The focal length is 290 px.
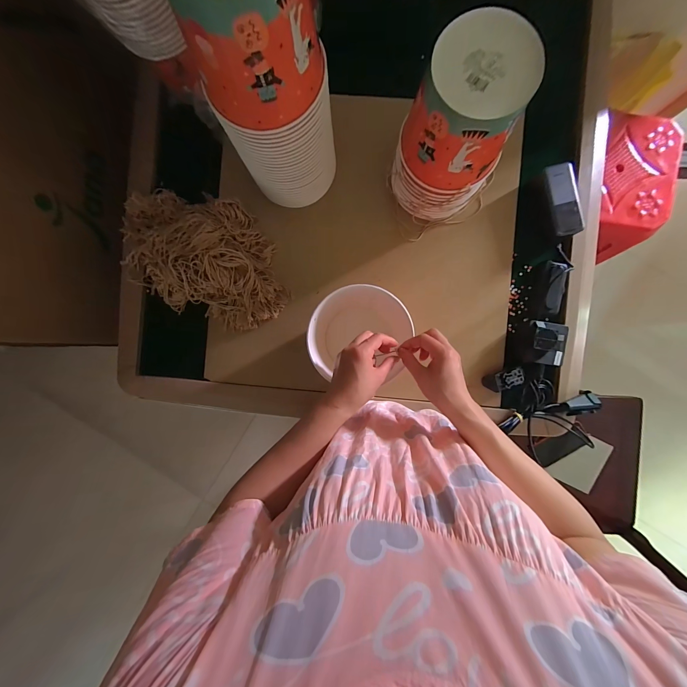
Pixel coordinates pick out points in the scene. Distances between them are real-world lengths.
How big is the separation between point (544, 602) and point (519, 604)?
0.059 ft

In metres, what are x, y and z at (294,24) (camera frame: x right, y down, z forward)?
(-0.048, -0.317, 0.287)

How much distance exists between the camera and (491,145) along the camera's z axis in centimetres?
38.7

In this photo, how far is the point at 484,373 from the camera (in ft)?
1.878

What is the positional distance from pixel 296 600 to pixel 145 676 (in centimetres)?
9.3

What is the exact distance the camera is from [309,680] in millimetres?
164

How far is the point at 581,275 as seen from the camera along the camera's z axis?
0.564m

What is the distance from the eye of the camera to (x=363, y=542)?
0.776ft

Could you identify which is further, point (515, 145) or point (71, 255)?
point (71, 255)

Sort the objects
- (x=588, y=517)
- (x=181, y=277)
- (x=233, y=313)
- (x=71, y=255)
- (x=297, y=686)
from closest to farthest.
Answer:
1. (x=297, y=686)
2. (x=588, y=517)
3. (x=181, y=277)
4. (x=233, y=313)
5. (x=71, y=255)

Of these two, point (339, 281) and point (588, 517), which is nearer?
point (588, 517)

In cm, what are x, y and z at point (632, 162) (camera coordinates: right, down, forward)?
(72.3, -45.4, 72.3)

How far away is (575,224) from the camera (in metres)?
0.523

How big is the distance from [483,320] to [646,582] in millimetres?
410

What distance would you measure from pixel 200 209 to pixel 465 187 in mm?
459

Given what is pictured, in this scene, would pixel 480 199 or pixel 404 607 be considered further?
pixel 480 199

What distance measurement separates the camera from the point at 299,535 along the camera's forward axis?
24.6cm

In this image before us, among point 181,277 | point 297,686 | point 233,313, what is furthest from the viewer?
point 233,313

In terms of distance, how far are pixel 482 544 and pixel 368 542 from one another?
0.301 feet

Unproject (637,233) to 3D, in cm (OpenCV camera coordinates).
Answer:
(75.1, -28.0, 73.6)

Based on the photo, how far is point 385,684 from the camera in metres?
0.162

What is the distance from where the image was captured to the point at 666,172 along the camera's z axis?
718mm

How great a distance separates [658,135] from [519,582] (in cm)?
111.0
